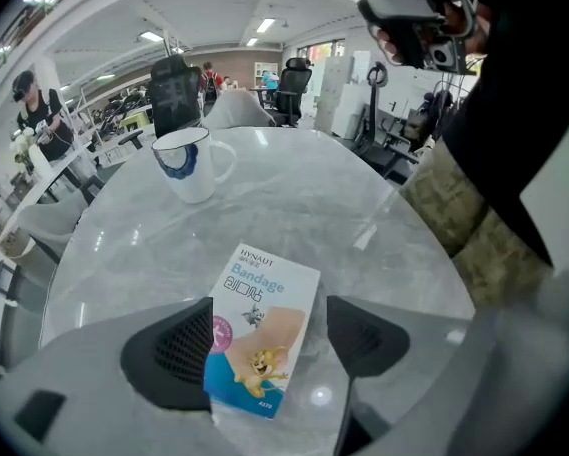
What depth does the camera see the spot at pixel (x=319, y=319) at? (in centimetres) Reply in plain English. From the lens, the spot at pixel (x=319, y=319) is about 14 centimetres away.
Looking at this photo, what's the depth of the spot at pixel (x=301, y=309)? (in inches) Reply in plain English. From where the picture was taken, the spot at pixel (x=301, y=309) is about 5 inches away.
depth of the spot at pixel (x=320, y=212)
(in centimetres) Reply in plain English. Seen from the camera, the spot at pixel (x=320, y=212) lies at a depth of 23 centimetres.
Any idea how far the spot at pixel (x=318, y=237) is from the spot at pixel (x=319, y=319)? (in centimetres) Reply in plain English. As the crow flies, the spot at pixel (x=318, y=237) to the spot at pixel (x=319, y=319) is 10 centimetres.
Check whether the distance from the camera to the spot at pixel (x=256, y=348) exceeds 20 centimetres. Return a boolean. false
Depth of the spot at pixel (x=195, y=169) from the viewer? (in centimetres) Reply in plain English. The spot at pixel (x=195, y=169) lies at roughly 16 centimetres from the camera.
